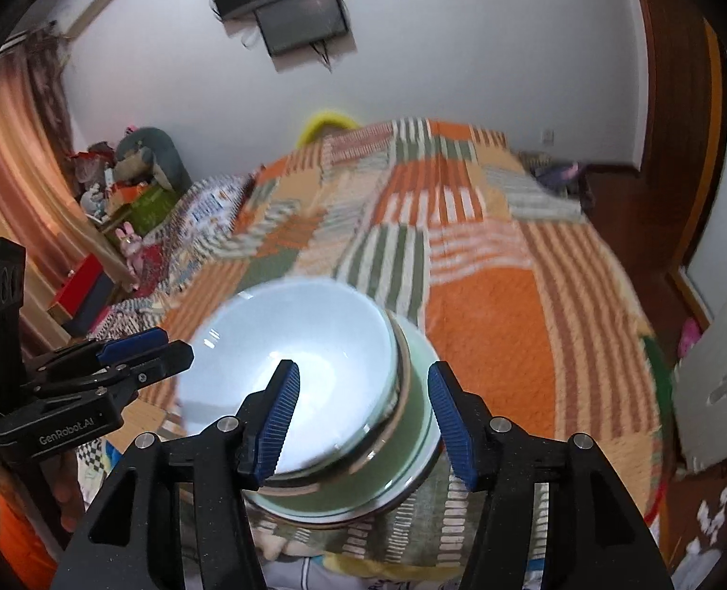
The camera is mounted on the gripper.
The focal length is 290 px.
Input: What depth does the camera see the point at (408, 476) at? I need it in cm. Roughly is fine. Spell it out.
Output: Sixteen centimetres.
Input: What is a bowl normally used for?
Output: A bowl is normally used for holding or serving food.
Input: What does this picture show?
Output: A black gripper with blue pads on its fingers is positioned around a stack of white and pale green dishes on a patchwork-covered surface in a room.
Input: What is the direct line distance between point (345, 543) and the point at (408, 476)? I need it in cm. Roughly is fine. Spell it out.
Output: Seven centimetres.
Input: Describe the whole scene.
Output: A stack of round dishes, with a white bowl tilted on top, sits on a surface covered in orange, green and cream striped patchwork fabric. A black gripper with blue pads reaches in from the bottom of the view, and another black gripper part is at the left. Behind are a plain pale wall, an orange curtain and a pile of toys and other items on the left.
